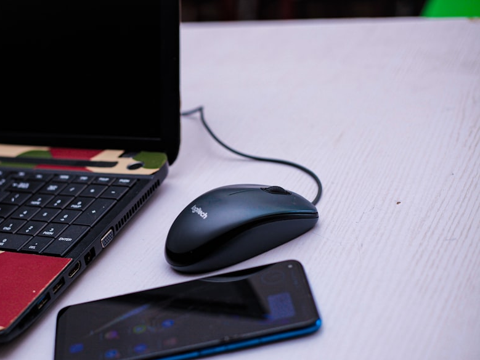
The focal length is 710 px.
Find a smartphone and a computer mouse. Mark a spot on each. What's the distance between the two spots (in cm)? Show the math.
Smartphone: pixel (183, 322), depth ≈ 41.2 cm
Computer mouse: pixel (235, 226), depth ≈ 45.0 cm
Difference across the image ≈ 6.4 cm
Depth difference = 45.0 − 41.2 = 3.8 cm
Distance = √(difference across the image² + depth difference²) = √(6.4² + 3.8²) = 7.4 cm
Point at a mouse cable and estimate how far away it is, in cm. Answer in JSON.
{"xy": [256, 157], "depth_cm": 58.8}
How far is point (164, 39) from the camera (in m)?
0.54
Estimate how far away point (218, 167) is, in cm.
58.7
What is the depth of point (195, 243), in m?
0.45
